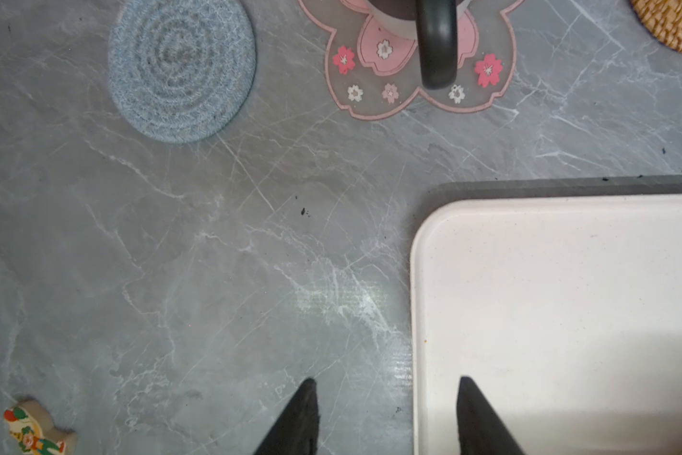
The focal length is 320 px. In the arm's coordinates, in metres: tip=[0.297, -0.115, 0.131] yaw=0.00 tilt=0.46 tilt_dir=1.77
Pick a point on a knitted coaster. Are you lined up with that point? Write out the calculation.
Knitted coaster: pixel (183, 37)
Going straight down, the gripper lands at: (402, 291)
Error right in the image ≈ -0.144 m
Error up in the image ≈ 0.158 m
Image right, in the arm's axes = (cos(yaw), sin(yaw)) = (cos(0.00), sin(0.00)) = (1.000, 0.000)
Image up, in the arm's axes = (-sin(yaw), cos(yaw)) = (0.000, 1.000)
Move = error right * image right + error up * image up = -0.144 * (1.000, 0.000) + 0.158 * (0.000, 1.000) = (-0.144, 0.158) m
Goal = tip + move = (0.297, -0.115) + (-0.144, 0.158) = (0.153, 0.043) m
Length of the move = sqrt((-0.144)^2 + 0.158^2) = 0.214 m
Lined up (within 0.02 m)? 0.214 >= 0.02, so no
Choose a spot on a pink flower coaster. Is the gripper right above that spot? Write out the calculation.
Pink flower coaster: pixel (371, 61)
Going straight down, the gripper lands at: (402, 291)
Error right in the image ≈ -0.018 m
Error up in the image ≈ 0.139 m
Image right, in the arm's axes = (cos(yaw), sin(yaw)) = (cos(0.00), sin(0.00)) = (1.000, 0.000)
Image up, in the arm's axes = (-sin(yaw), cos(yaw)) = (0.000, 1.000)
Move = error right * image right + error up * image up = -0.018 * (1.000, 0.000) + 0.139 * (0.000, 1.000) = (-0.018, 0.139) m
Goal = tip + move = (0.297, -0.115) + (-0.018, 0.139) = (0.279, 0.024) m
Length of the move = sqrt((-0.018)^2 + 0.139^2) = 0.140 m
Lined up (within 0.02 m)? 0.140 >= 0.02, so no
